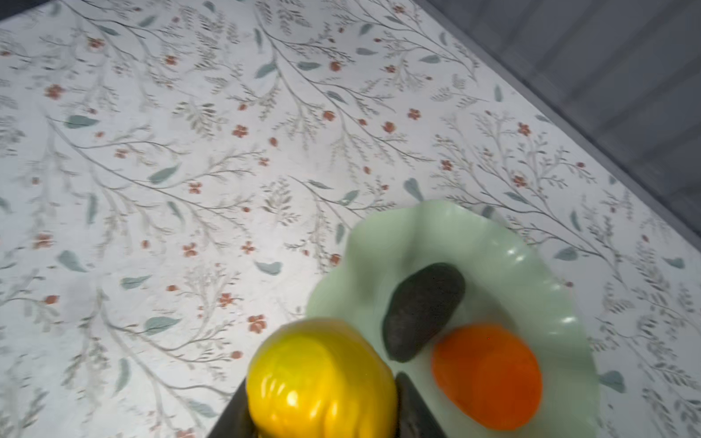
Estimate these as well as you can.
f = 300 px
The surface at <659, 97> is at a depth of 14.5 in.
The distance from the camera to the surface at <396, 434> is 3.1 in.
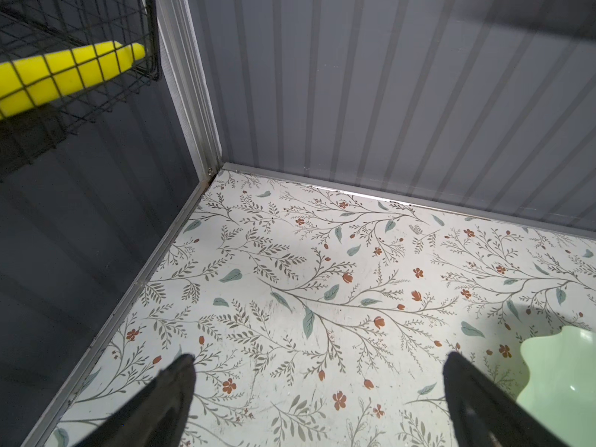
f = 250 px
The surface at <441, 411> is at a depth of 11.0 in.
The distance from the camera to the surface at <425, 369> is 12.0 in.
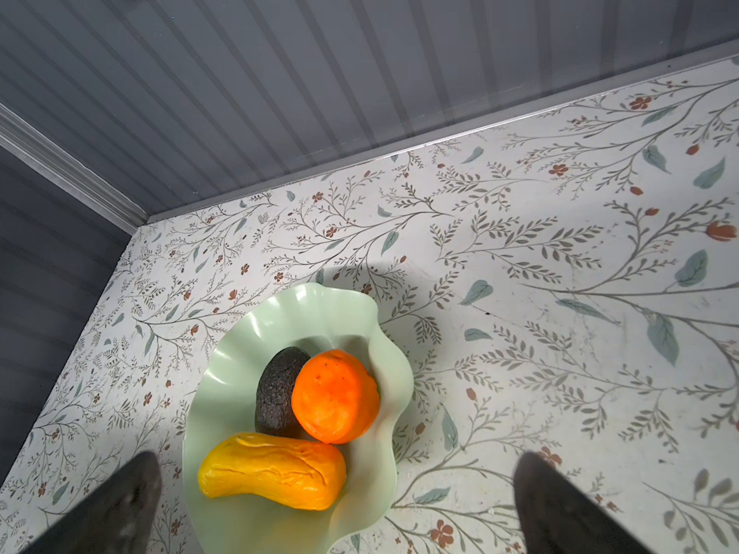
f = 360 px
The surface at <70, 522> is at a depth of 2.6 in.
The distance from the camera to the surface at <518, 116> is 16.8 in.
